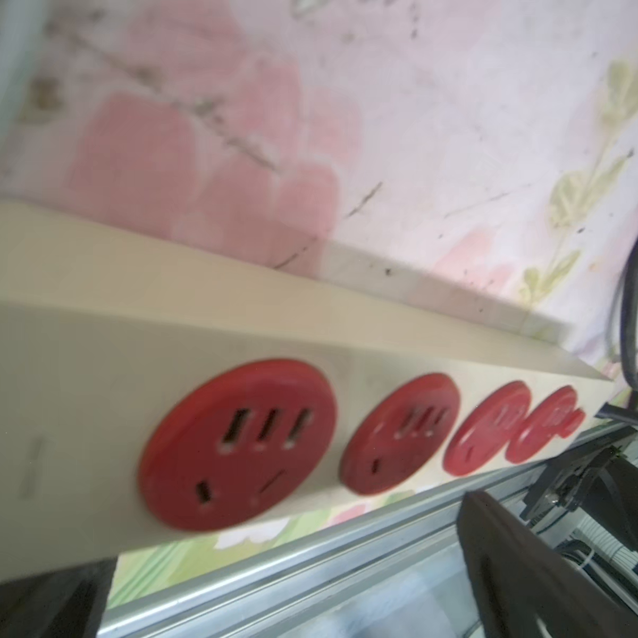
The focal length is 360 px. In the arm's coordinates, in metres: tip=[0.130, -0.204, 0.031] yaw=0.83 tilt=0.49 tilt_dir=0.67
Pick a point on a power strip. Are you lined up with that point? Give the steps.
Power strip: pixel (111, 391)
Where the gripper would land: (255, 445)
Gap right in the image ~ -0.030 m
Gap up in the image ~ 0.059 m
Image right, in the arm's axes = (cos(yaw), sin(yaw)) = (cos(0.83), sin(0.83)) = (0.675, 0.738)
Image up, in the arm's axes = (-sin(yaw), cos(yaw)) = (-0.738, 0.675)
Move = gap right * image right + gap up * image up = -0.030 * (0.675, 0.738) + 0.059 * (-0.738, 0.675) = (-0.064, 0.018) m
Target = tip + move = (0.130, -0.204) + (-0.064, 0.018) = (0.066, -0.186) m
Length of the move = sqrt((-0.064)**2 + 0.018**2) = 0.066 m
Lined up (within 0.02 m)? 0.066 >= 0.02, so no
